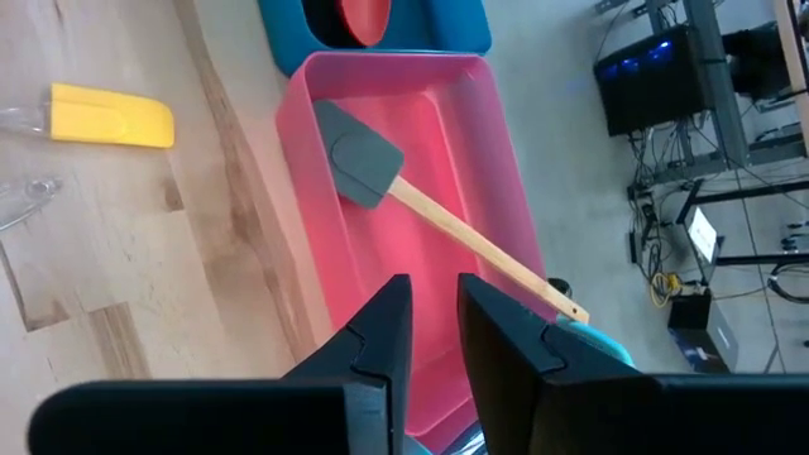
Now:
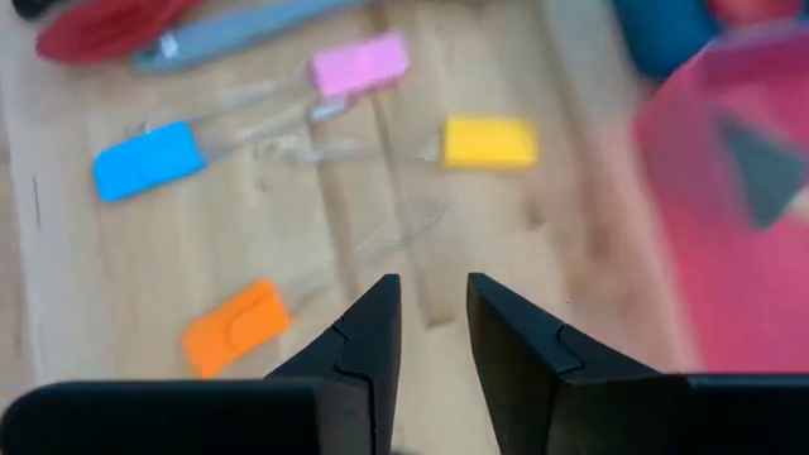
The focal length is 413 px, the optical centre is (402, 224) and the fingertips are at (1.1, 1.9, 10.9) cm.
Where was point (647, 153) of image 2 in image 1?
[285, 144]
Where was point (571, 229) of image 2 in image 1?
[213, 211]
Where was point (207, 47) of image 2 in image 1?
out of view
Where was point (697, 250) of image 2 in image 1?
[326, 230]
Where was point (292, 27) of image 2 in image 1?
out of view
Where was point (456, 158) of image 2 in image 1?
[64, 130]
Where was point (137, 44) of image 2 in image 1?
out of view
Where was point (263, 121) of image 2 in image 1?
out of view
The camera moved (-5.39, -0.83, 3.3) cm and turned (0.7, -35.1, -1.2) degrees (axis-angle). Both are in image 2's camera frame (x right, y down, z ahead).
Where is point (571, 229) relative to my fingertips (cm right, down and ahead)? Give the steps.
Match in image 1: (213, 211)
Lens distortion: small
With the camera's turn undone = (213, 211) rotated by (-0.7, 35.1, 1.2) degrees = (479, 216)
Disparity in x = 479 - 571 = -92 px
Pixels from centre = 479 - 402 = 77 px
Depth = (focal length · move right - pixels from centre · move ahead) / disparity = (413 · (-5.39) - 77 · 3.3) / (-92) = (-2226.07 - 254.1) / (-92) = -2480.17 / (-92) = 27.0 cm
Right of the camera = (x - centre x) · depth / focal length = (571 - 402) · 27.0 / 413 = 11.0 cm
Down from the camera = (y - centre y) · depth / focal length = (229 - 224) · 27.0 / 413 = 0.3 cm
Offset = (right, down, depth) - fingertips = (11.0, 0.3, 27.0) - (1.1, 1.9, 10.9) = (9.9, -1.6, 16.1) cm
Between the fingers? no
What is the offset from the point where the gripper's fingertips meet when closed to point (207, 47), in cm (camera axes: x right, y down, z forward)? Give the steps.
Match in image 1: out of view, so can't triangulate
Depth by eye ≈ 25.2 cm
Right of the camera = (x - centre x) · depth / focal length = (207 - 402) · 25.2 / 413 = -11.9 cm
Down from the camera = (y - centre y) · depth / focal length = (47 - 224) · 25.2 / 413 = -10.8 cm
Offset = (right, down, depth) - fingertips = (-11.9, -10.8, 25.2) - (1.1, 1.9, 10.9) = (-13.0, -12.7, 14.3) cm
Between the fingers? no
